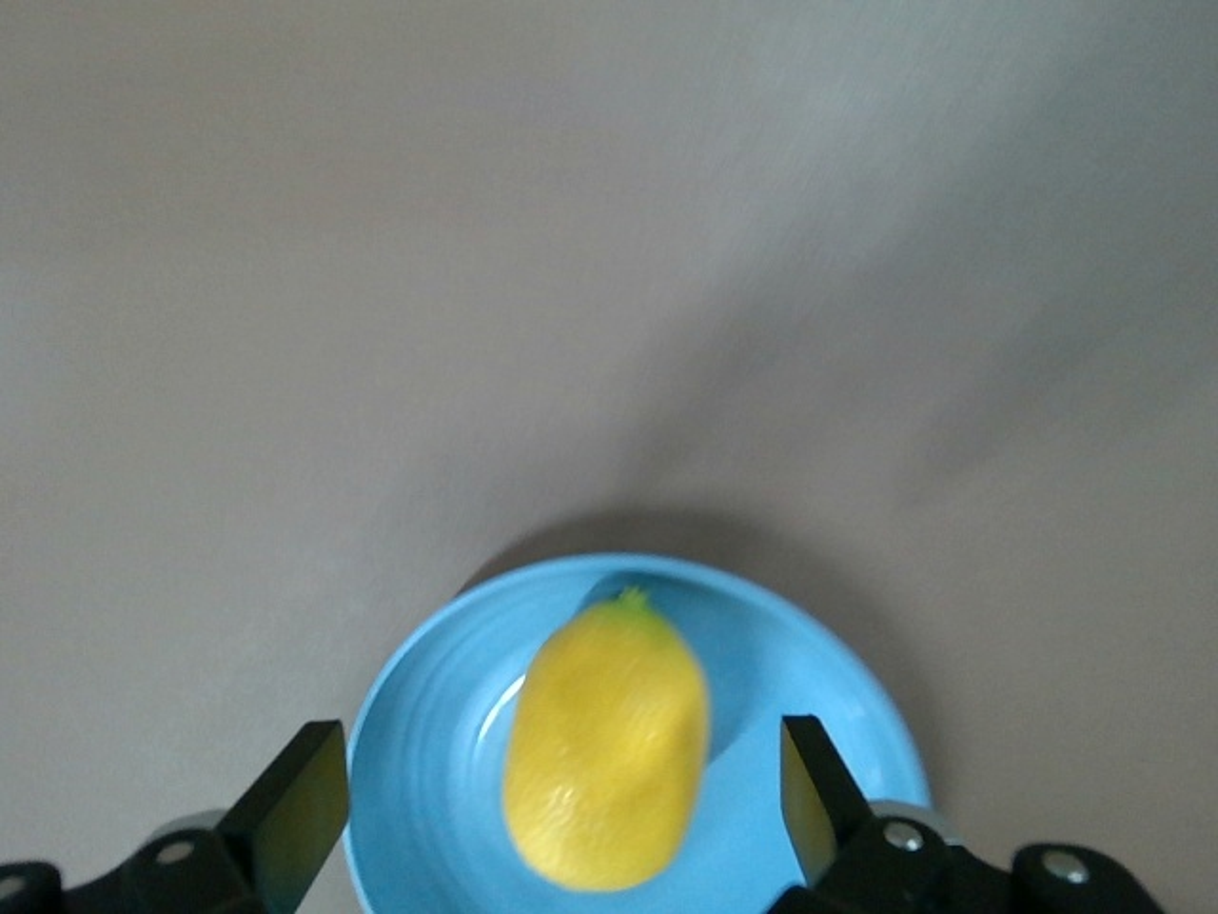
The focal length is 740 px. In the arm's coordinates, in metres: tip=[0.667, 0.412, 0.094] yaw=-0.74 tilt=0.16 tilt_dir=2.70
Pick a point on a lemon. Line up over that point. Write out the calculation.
Lemon: at (611, 732)
Where the gripper would land: (606, 624)
Gap right in the image ≈ 0.004 m
Gap up in the image ≈ -0.026 m
Image right, in the arm's axes = (cos(yaw), sin(yaw)) = (cos(-0.74), sin(-0.74)) = (0.738, -0.674)
Image up, in the arm's axes = (-sin(yaw), cos(yaw)) = (0.674, 0.738)
Move = gap right × image right + gap up × image up = 0.004 × (0.738, -0.674) + (-0.026) × (0.674, 0.738) = (-0.015, -0.022) m
New position = tip + move = (0.667, 0.412) + (-0.015, -0.022) = (0.652, 0.390) m
Length of the move = √((-0.015)² + (-0.022)²) = 0.027 m
Lined up before the move (within 0.02 m)? 0.027 ≥ 0.02, so no
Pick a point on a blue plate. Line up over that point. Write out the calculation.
Blue plate: at (429, 846)
Where the gripper would land: (606, 624)
Gap right in the image ≈ -0.068 m
Gap up in the image ≈ -0.092 m
Image right, in the arm's axes = (cos(yaw), sin(yaw)) = (cos(-0.74), sin(-0.74)) = (0.738, -0.674)
Image up, in the arm's axes = (-sin(yaw), cos(yaw)) = (0.674, 0.738)
Move = gap right × image right + gap up × image up = -0.068 × (0.738, -0.674) + (-0.092) × (0.674, 0.738) = (-0.112, -0.022) m
New position = tip + move = (0.667, 0.412) + (-0.112, -0.022) = (0.555, 0.390) m
Length of the move = √((-0.112)² + (-0.022)²) = 0.114 m
Lined up before the move (within 0.02 m)? 0.114 ≥ 0.02, so no
